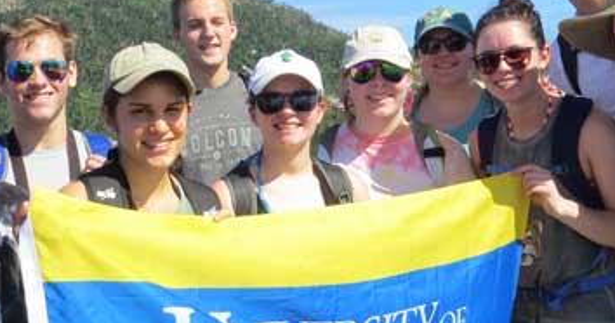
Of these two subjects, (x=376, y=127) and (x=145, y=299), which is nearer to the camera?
(x=145, y=299)

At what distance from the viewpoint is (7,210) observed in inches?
129

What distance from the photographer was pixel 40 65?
4.88 meters

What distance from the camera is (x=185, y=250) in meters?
3.78

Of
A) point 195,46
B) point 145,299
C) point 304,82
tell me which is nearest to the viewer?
point 145,299

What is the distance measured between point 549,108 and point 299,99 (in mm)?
1249

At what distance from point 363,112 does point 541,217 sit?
1.05 metres

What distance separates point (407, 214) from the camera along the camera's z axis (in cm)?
435

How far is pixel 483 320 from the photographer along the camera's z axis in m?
4.45

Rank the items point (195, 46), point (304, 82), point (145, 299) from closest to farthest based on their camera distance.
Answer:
point (145, 299)
point (304, 82)
point (195, 46)

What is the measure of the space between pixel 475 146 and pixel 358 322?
1.23m

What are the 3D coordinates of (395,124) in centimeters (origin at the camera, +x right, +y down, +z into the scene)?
(46, -20, 474)

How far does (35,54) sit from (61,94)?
0.26 m

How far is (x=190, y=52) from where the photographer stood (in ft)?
19.8

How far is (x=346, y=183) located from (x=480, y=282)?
0.83m

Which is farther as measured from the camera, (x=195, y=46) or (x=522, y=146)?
(x=195, y=46)

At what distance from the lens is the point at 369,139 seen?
15.7 feet

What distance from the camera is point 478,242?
448 centimetres

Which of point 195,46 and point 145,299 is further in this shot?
point 195,46

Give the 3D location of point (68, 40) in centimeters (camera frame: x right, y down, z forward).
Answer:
(-138, -70, 511)

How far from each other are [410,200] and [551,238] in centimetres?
74

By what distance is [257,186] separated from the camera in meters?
4.38

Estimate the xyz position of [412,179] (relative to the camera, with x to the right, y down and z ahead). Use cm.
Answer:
(55, 10, 468)
